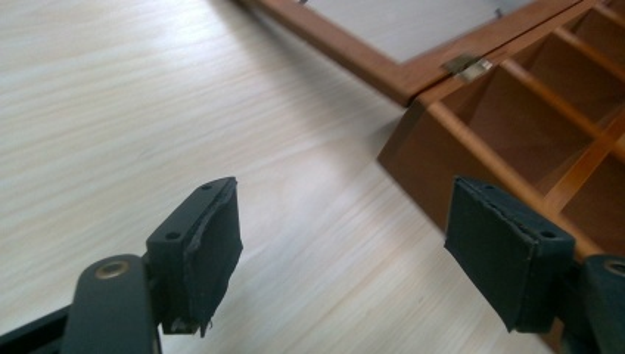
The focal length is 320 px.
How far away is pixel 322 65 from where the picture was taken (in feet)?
0.696

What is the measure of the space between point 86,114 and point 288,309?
0.139 m

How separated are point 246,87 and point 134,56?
67 mm

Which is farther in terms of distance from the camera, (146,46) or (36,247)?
(146,46)

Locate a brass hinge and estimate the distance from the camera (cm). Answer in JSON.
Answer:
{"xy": [466, 67], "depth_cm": 15.7}

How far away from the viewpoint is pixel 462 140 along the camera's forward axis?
0.130 meters

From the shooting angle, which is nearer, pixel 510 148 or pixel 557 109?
pixel 557 109

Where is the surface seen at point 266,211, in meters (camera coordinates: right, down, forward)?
(-0.022, 0.016, 0.154)

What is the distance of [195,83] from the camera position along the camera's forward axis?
0.604 ft

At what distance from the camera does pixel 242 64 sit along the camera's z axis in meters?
0.199

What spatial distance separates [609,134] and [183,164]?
203 mm

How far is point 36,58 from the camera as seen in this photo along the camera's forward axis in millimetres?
172

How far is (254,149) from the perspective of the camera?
6.67 inches

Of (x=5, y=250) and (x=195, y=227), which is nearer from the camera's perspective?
(x=195, y=227)

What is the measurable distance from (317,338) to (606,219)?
0.502ft

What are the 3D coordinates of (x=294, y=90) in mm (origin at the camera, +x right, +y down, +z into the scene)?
(-11, -53, 196)

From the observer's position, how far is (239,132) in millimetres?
173

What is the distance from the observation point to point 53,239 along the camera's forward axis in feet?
0.427
